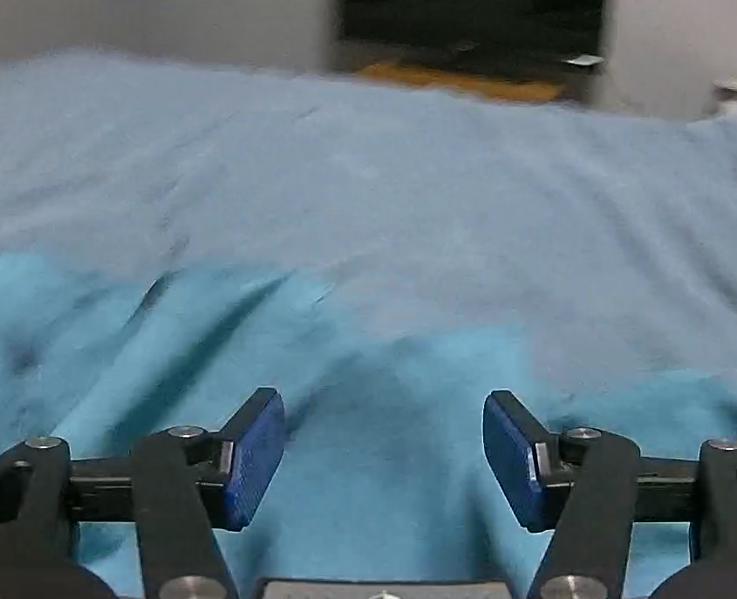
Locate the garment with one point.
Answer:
(171,364)

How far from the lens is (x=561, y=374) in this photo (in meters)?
0.319

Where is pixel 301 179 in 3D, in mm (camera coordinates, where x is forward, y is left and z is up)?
(538, 57, 101)

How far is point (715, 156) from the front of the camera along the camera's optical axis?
68.0 cm

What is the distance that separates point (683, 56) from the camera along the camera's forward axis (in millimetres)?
1651

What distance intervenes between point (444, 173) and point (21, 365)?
411 millimetres

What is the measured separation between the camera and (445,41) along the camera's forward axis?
5.761 ft

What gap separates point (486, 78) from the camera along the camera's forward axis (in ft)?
5.749

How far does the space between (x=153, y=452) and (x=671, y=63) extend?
1963 mm

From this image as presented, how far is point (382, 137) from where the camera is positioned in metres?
0.659

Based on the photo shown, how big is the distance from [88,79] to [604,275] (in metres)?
0.813

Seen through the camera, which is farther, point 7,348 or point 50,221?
point 50,221

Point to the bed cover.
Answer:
(554, 199)

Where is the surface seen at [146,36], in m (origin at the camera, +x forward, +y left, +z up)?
(2.268, 0.869, 1.006)

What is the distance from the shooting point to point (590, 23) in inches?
62.96

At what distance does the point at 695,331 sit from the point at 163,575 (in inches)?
14.56

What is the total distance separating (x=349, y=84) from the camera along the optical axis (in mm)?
894

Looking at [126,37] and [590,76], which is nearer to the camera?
[590,76]

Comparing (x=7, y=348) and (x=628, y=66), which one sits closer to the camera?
(x=7, y=348)
